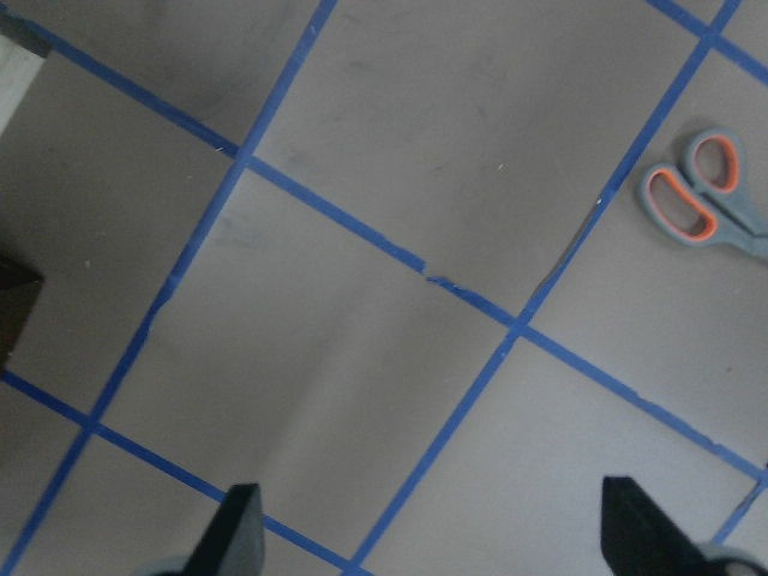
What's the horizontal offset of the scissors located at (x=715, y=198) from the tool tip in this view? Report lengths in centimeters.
22.0 centimeters to the right

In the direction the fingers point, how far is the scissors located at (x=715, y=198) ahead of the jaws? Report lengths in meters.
0.248 meters

